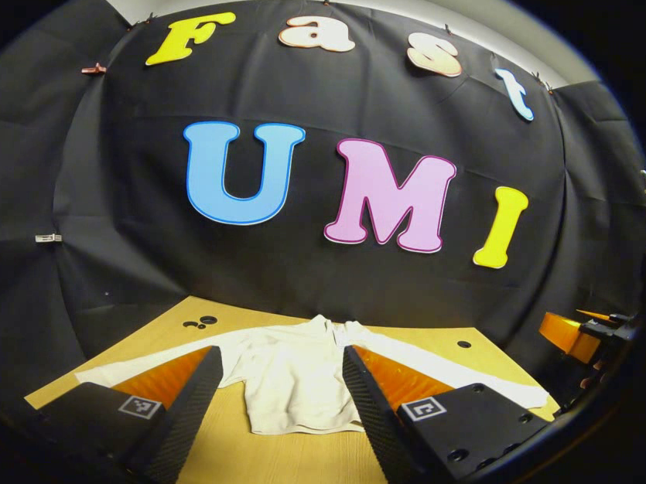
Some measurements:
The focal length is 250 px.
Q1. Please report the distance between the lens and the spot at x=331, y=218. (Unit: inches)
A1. 25.9 in

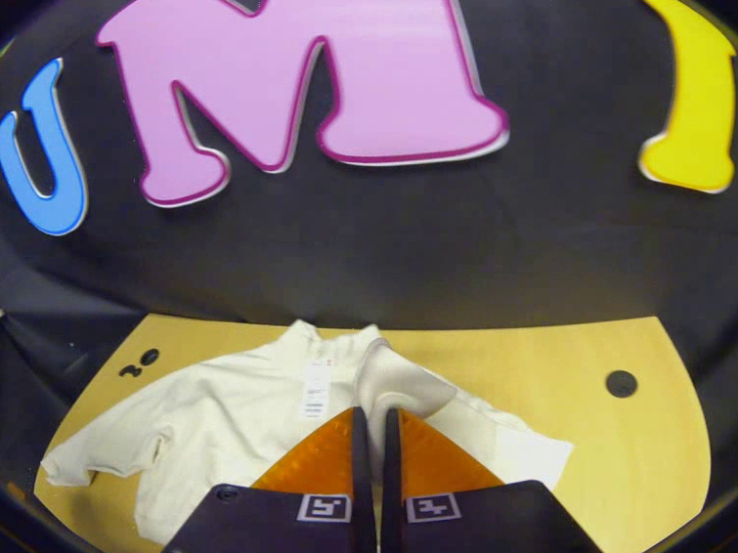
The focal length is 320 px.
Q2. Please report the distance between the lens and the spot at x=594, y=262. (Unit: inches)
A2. 13.0 in

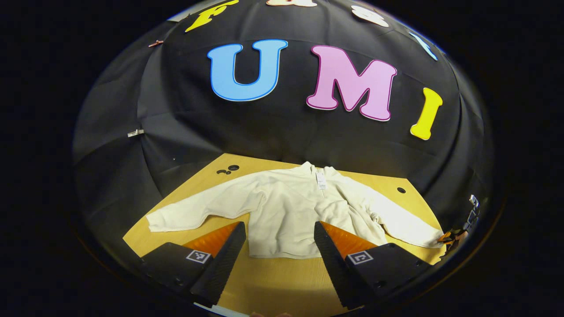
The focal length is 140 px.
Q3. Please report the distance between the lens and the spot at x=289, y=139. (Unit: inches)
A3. 23.9 in

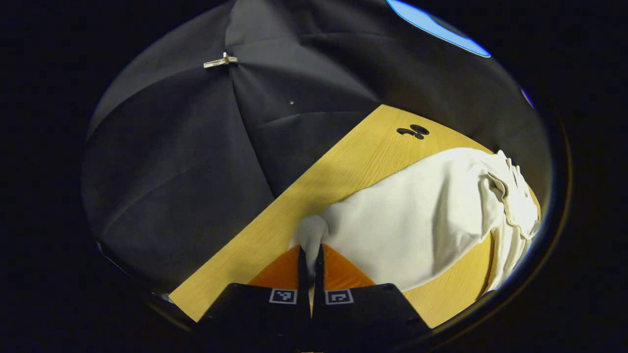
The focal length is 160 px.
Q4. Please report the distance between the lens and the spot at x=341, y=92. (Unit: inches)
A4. 17.0 in

